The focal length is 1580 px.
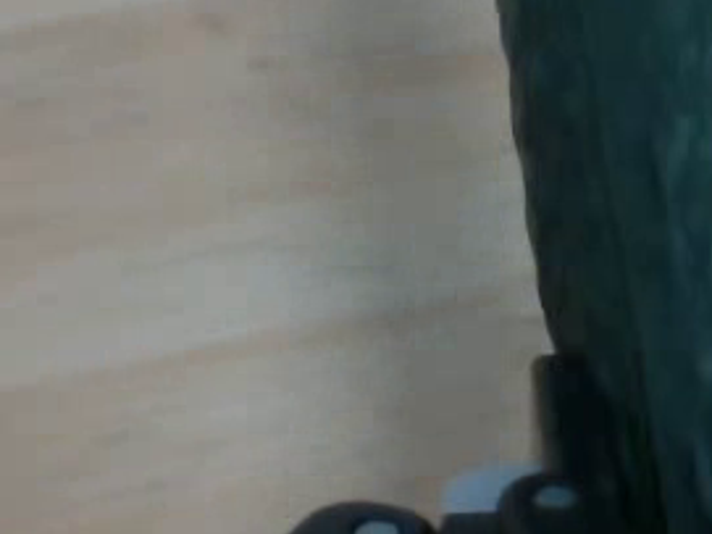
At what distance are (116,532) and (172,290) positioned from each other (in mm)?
45

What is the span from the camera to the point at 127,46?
0.31 m

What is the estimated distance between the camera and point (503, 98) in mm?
302

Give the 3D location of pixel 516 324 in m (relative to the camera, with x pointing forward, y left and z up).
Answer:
(0.283, -0.029, -0.010)

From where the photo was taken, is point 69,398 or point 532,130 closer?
point 532,130

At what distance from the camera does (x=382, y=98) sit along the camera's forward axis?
30.3cm

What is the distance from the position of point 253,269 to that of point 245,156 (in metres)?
0.02

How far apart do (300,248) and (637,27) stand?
127mm

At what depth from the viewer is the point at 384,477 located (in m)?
0.28

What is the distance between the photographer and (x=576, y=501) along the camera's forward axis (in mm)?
144

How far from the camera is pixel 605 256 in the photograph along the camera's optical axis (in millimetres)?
174

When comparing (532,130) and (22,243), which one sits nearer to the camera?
(532,130)

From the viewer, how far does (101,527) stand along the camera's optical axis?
27.9cm

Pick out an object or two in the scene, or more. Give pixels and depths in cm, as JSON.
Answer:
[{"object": "cucumber", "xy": [671, 159], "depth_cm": 17.2}]

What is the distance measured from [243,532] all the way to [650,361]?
122 mm

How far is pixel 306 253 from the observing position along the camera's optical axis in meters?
0.29

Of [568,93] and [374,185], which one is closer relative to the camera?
[568,93]

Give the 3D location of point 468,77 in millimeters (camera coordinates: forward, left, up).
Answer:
(302, -22, 36)
